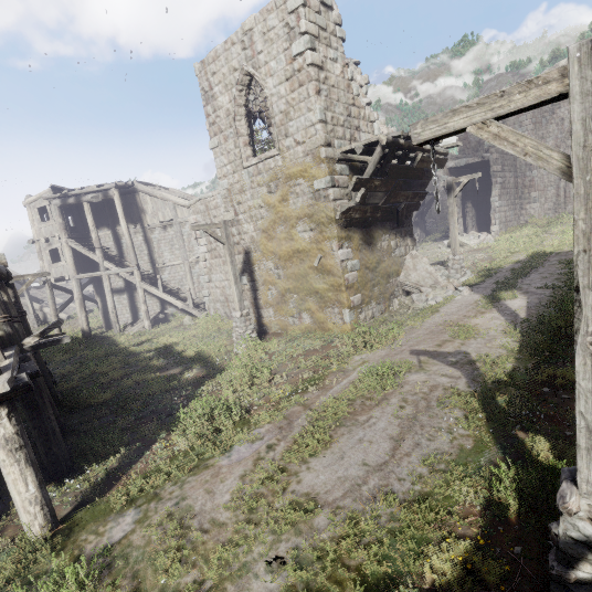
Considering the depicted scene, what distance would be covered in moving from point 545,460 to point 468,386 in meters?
2.37

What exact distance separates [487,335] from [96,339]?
79.5ft

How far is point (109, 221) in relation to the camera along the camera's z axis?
88.5 ft

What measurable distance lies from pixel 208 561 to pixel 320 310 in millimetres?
9692

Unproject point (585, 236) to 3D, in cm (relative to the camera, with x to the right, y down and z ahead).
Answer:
(219, -44, 257)

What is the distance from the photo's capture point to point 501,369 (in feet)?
24.8

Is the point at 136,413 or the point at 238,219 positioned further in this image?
the point at 238,219

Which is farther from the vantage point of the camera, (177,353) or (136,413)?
(177,353)

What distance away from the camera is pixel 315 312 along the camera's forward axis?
1368 cm

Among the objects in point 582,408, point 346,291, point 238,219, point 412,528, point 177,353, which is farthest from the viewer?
point 177,353

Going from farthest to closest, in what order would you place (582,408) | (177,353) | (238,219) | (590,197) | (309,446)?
(177,353) → (238,219) → (309,446) → (582,408) → (590,197)

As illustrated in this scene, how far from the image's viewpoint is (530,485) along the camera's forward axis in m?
4.24

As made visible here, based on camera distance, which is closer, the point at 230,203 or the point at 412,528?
the point at 412,528

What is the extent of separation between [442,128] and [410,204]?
12612 mm

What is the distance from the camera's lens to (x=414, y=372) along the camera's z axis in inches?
332

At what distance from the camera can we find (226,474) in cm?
615

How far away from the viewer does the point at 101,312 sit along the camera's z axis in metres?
28.2

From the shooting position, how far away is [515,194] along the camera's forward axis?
91.2 ft

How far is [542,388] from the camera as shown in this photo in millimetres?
6766

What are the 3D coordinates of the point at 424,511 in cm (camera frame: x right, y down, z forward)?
(173, 289, 449)

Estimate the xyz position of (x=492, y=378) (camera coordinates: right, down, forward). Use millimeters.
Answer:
(4167, 1751, 7176)

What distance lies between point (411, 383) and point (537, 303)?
6.23m

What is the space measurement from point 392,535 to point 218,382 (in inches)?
340
